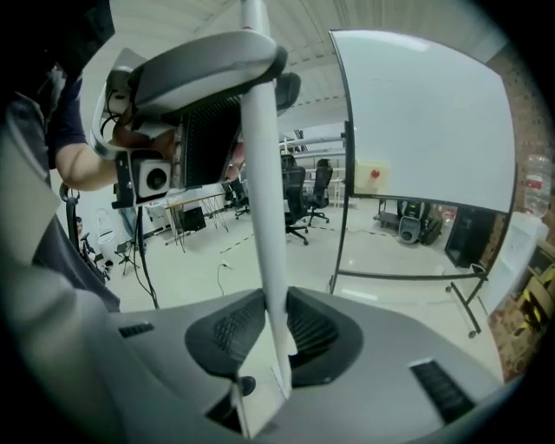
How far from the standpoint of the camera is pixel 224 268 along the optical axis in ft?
4.563

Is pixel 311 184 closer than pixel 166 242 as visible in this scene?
No

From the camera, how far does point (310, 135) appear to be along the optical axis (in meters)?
3.749

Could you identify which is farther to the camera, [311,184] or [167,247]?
[311,184]

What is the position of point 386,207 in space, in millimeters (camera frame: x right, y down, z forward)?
(2168, -216, 2132)

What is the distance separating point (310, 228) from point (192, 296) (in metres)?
1.939

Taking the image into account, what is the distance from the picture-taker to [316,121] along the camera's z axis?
311.2 centimetres

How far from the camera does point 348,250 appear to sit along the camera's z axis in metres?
1.511

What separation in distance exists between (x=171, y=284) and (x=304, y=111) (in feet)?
14.957

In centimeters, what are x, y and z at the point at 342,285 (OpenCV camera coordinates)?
(59.4, 60.2, 102.1)

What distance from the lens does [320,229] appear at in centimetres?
217.3

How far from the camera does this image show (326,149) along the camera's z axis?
126.46 inches

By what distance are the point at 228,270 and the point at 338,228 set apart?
1.838 m

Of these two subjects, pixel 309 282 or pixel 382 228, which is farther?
pixel 382 228

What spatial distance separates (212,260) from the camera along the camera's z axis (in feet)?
5.032

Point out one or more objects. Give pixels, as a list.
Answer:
- handle [265, 191]

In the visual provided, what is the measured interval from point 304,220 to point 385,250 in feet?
4.786

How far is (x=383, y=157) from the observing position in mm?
426
